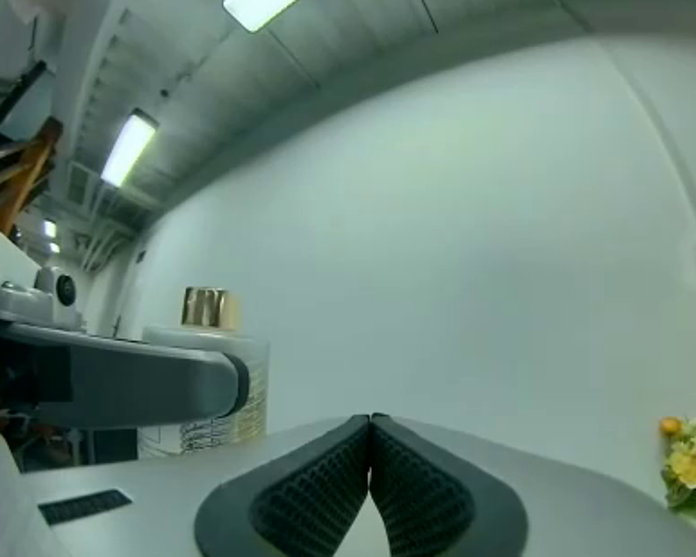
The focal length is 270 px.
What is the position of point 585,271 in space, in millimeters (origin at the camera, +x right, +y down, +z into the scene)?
(443, -12, 406)

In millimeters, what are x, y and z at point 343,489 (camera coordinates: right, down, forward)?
(-3, 77, 86)

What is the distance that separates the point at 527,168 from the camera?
1.764ft

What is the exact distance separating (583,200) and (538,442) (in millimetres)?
485

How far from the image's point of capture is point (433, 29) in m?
0.957

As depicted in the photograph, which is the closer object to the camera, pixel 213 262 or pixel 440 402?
pixel 440 402

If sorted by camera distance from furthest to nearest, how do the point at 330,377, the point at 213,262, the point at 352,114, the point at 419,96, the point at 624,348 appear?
the point at 213,262 → the point at 352,114 → the point at 419,96 → the point at 330,377 → the point at 624,348

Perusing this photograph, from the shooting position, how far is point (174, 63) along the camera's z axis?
123.8cm

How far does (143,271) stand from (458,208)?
2519 millimetres

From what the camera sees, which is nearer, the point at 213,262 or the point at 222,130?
the point at 213,262

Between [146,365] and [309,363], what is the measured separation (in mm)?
667

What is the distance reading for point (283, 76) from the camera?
131.1cm

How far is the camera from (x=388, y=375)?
0.575 m

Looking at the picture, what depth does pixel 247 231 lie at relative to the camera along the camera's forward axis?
3.795ft

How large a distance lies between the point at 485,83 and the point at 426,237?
0.579 metres

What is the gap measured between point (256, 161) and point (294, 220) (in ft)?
2.213

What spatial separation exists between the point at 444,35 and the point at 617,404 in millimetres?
1428

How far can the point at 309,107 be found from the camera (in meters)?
1.300

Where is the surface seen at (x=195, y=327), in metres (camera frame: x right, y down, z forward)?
(-0.072, 0.023, 0.121)

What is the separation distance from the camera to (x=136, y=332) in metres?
1.745

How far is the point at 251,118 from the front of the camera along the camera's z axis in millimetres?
1611

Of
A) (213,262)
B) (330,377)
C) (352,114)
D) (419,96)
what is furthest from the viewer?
(213,262)

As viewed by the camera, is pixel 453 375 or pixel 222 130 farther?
pixel 222 130
